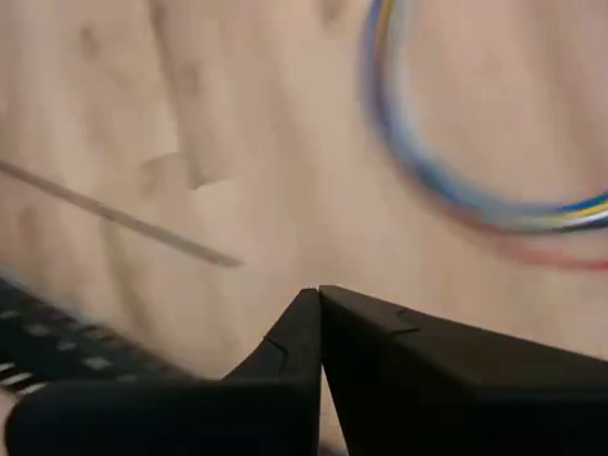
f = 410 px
Prompt: distance from camera to point (185, 112)?
[1] 150 millimetres
[2] 621 millimetres
[3] 1263 millimetres
[4] 305 millimetres
Response: 4

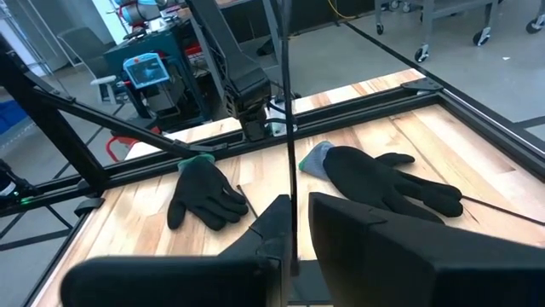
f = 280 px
Prompt: distance from camera to point (327, 38)?
[1] 3746 millimetres
[2] 2121 millimetres
[3] 1201 millimetres
[4] 680 millimetres
Response: 1

